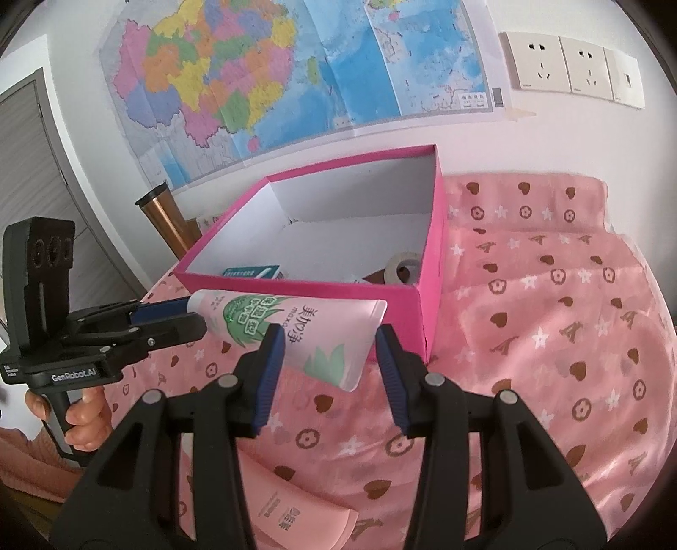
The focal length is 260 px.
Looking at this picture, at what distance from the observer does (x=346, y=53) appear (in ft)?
0.894

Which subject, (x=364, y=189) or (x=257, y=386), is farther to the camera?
(x=364, y=189)

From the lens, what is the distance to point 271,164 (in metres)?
0.458

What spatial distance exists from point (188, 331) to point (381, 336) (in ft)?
0.383

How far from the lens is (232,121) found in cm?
41.9

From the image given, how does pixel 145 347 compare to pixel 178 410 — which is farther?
pixel 145 347

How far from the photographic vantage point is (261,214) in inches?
16.83

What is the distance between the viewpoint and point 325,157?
16.00 inches

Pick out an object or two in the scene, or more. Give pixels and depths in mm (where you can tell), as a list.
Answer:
- pink heart-print cover (550,322)
- tube (305,334): 127 mm
- copper flask (163,220): 487 mm
- box (432,271)

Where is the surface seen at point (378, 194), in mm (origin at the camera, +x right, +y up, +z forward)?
(74, 106, 374)

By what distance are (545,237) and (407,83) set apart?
27.3cm

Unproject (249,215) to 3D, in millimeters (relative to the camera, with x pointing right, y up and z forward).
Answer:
(-127, 82, 404)

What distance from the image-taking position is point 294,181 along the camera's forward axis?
0.415m

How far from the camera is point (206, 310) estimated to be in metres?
0.167

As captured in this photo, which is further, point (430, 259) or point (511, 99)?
point (511, 99)

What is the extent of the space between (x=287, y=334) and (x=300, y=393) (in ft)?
0.417

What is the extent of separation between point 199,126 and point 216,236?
0.301 meters

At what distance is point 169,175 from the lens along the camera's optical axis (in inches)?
23.63
